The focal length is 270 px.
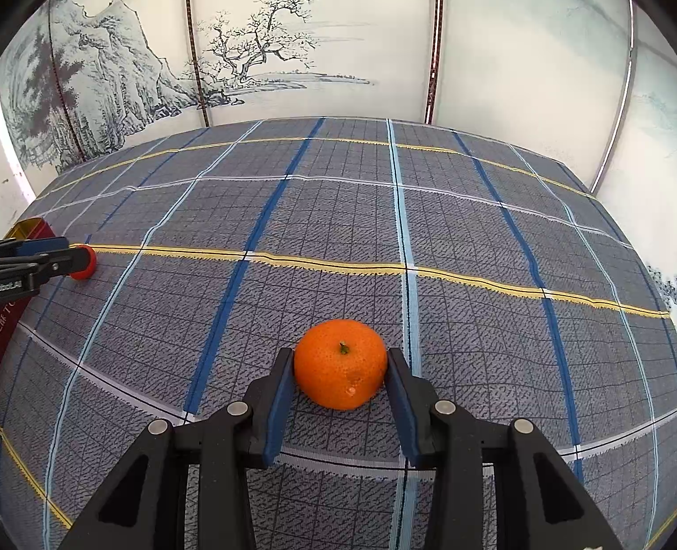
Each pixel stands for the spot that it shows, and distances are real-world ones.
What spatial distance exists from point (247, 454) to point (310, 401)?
5.5 centimetres

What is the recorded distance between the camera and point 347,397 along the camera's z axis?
9.3 centimetres

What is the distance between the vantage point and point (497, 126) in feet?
1.397

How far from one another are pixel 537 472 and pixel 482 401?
0.221 ft

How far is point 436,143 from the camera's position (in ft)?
1.041

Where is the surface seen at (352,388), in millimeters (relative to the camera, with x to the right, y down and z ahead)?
(5, 41, 93)

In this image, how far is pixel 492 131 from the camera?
1.433ft

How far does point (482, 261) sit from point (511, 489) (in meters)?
0.154

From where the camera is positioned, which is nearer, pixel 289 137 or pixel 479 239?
pixel 479 239

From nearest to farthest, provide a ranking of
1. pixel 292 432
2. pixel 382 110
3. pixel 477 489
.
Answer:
pixel 477 489
pixel 292 432
pixel 382 110

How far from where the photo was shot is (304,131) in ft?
1.114

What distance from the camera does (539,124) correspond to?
0.392 metres

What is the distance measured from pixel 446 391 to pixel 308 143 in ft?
0.987

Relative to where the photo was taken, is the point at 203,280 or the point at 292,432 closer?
the point at 292,432

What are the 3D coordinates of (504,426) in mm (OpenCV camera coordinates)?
(53, 47, 65)

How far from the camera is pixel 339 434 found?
10.2 cm

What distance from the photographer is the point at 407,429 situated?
0.069 meters
